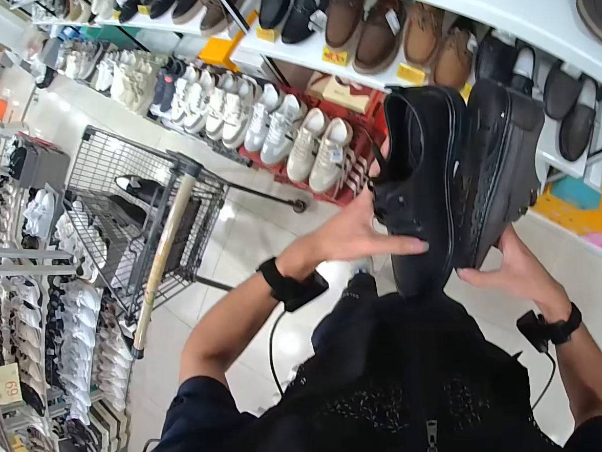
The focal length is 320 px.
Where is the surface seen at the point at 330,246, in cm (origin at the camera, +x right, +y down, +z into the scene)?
(3.5, 2.4, 37.7)

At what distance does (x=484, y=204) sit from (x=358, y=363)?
0.228 metres

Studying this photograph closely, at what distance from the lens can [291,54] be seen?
894mm

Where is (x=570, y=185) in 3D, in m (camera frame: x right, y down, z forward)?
(0.922, -0.119, 0.789)

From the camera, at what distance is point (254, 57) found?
44.32 inches

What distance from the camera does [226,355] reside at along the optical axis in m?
0.390

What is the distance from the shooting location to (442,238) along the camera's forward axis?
14.19 inches

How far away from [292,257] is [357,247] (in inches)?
3.23

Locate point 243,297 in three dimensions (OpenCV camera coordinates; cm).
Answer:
(-7.5, 9.2, 39.6)

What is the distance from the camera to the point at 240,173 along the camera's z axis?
160.3 centimetres

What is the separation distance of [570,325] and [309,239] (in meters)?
0.370

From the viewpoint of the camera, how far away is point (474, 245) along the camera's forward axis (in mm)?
335

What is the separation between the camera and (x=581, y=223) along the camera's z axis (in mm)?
972

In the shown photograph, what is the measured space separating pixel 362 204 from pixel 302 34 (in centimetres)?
69.5

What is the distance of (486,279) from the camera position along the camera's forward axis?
34.1 cm

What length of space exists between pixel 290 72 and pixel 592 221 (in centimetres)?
153.8

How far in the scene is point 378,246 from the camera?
1.151 feet
